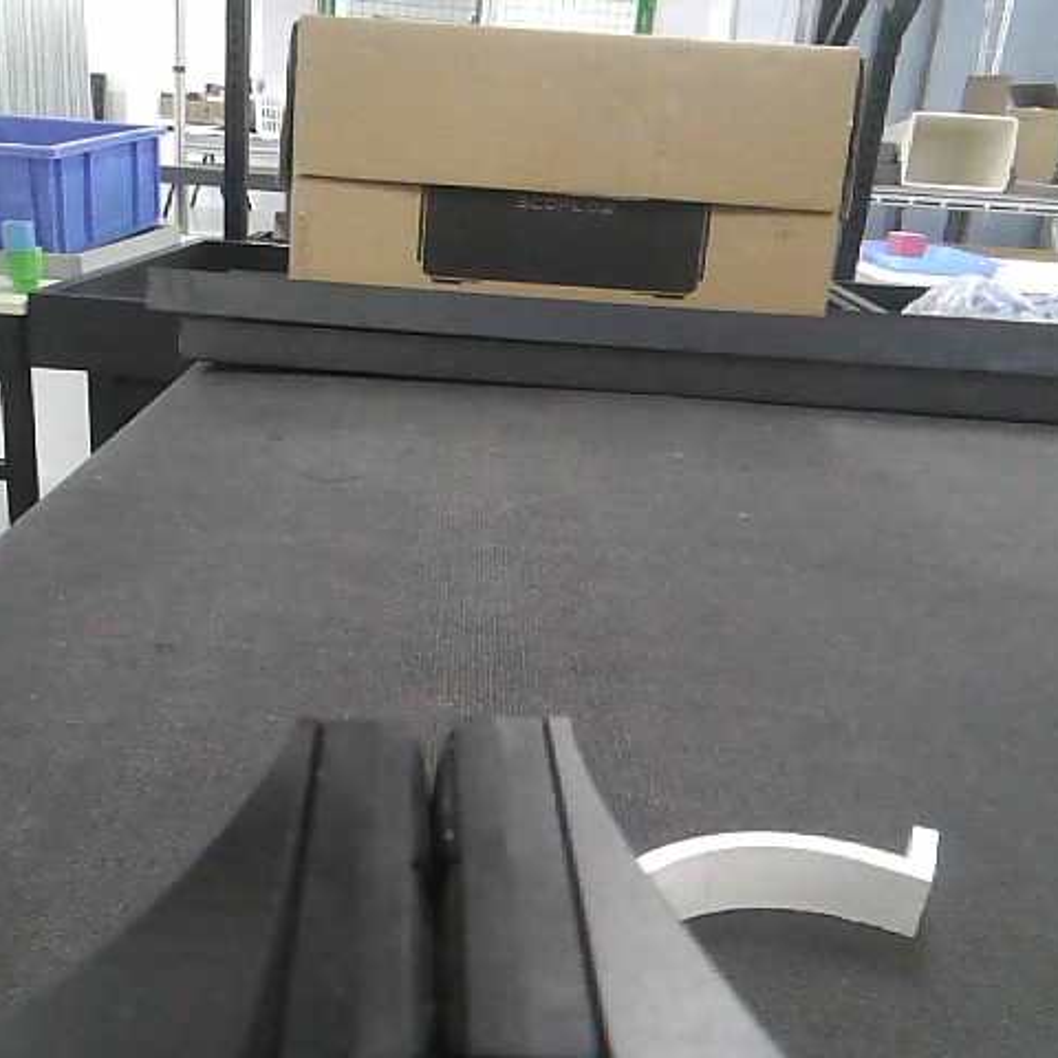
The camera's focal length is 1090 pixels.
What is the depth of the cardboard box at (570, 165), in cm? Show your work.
Actual size ≈ 45.2 cm
Edges: (294, 148), (842, 182)
Size in pixels = √((842 − 294)² + (182 − 148)²) = 549 px
Depth = focal length × actual size / size in pixels = 1090 × 45.2 / 549 = 89.7 cm
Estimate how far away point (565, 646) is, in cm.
48.9
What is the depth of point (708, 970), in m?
0.076
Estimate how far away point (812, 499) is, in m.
0.695
